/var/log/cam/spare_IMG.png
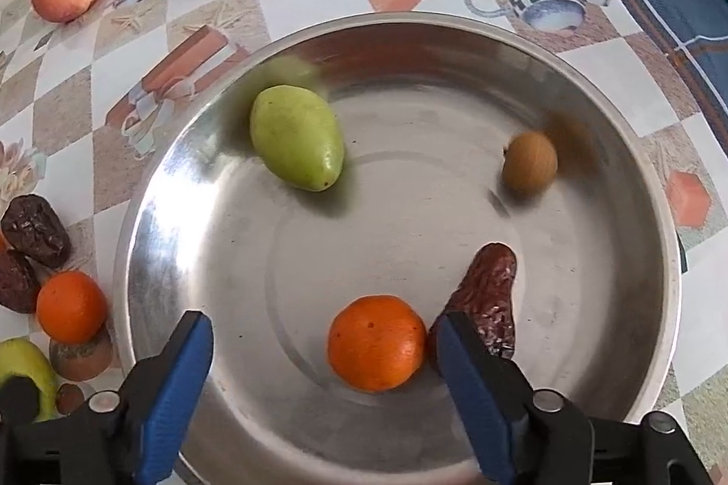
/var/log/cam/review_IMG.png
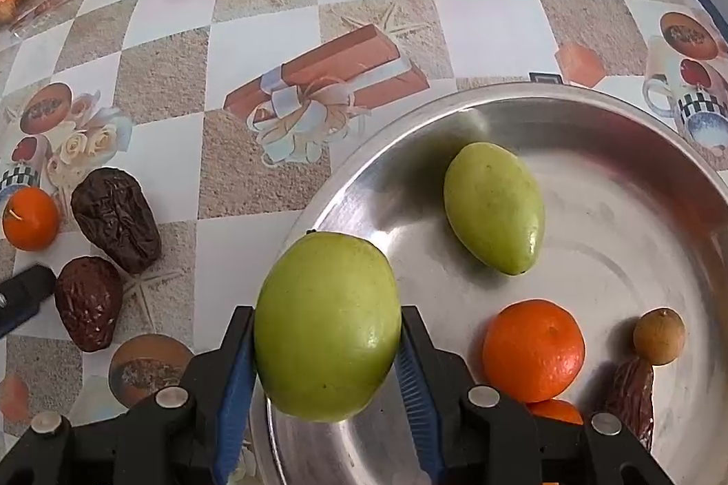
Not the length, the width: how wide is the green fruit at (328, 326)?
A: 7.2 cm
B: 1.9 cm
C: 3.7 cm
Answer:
C
